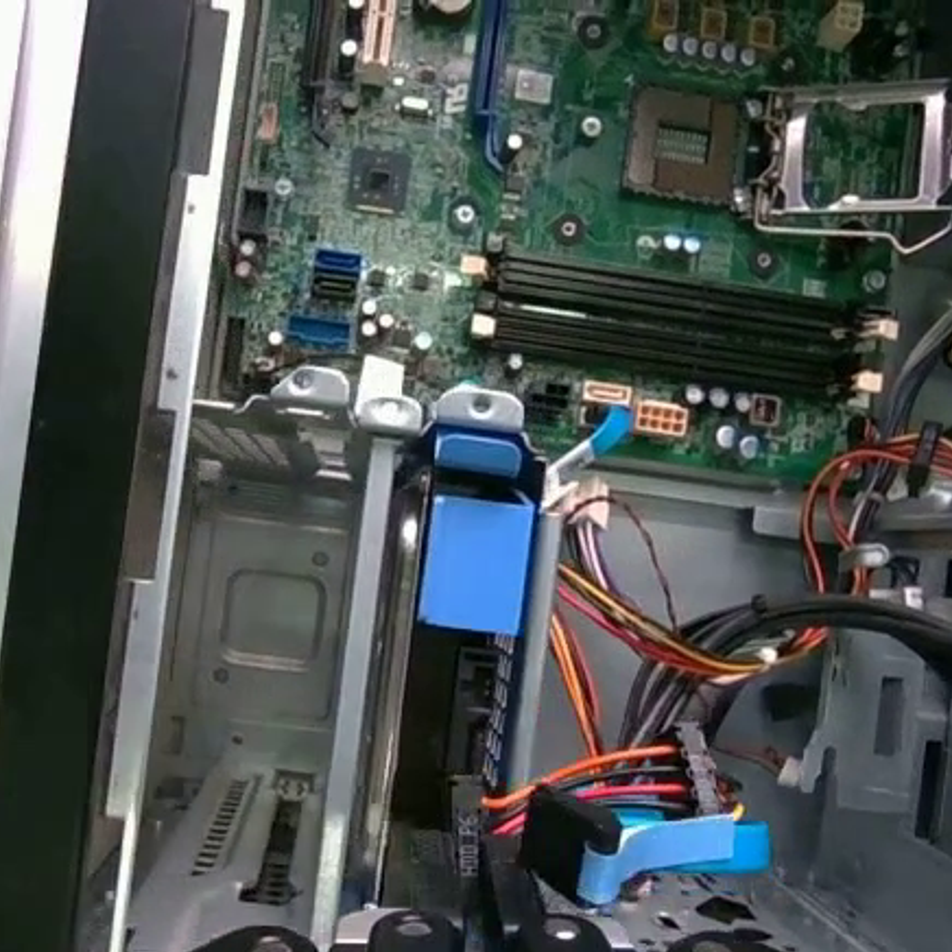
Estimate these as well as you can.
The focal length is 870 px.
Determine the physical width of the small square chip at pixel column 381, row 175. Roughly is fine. 2 centimeters.
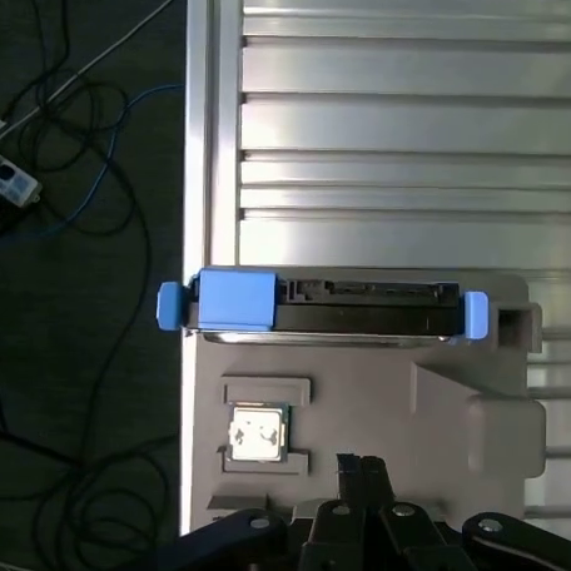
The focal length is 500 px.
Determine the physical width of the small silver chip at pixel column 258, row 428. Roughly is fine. 3 centimeters.
